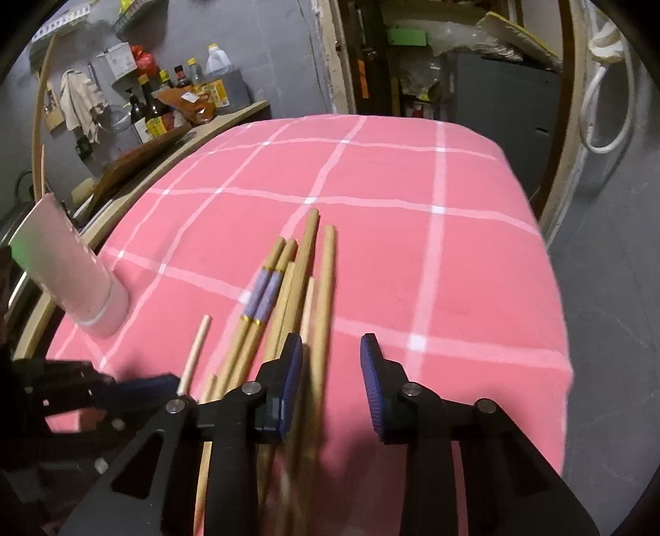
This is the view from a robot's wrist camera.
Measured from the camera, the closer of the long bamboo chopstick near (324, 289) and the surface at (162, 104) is the long bamboo chopstick near (324, 289).
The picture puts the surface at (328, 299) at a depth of 144mm.
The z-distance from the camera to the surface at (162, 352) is 143mm.
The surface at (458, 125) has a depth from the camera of 283mm.
